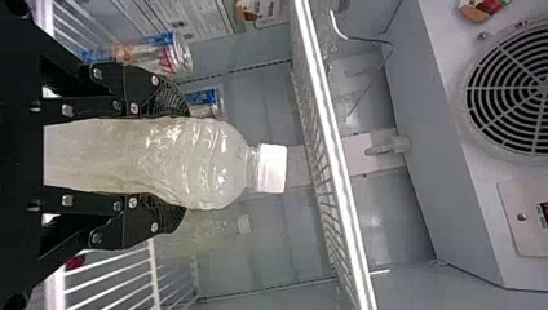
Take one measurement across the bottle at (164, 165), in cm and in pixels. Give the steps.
Physical size ≈ 4.5 cm
Edge pixels: (163, 198), (167, 116)
Size in the image = sqrt((167 - 163)^2 + (198 - 116)^2) = 82 px
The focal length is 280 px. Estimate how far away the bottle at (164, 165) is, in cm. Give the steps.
Distance from the camera = focal length * physical size / size in the image = 280 * 4.5 / 82 = 15.4 cm
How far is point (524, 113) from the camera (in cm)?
34.5
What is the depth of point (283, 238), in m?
0.60
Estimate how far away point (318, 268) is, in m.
0.58
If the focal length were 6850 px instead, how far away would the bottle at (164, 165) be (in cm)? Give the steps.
Distance from the camera = focal length * physical size / size in the image = 6850 * 4.5 / 82 = 375.9 cm
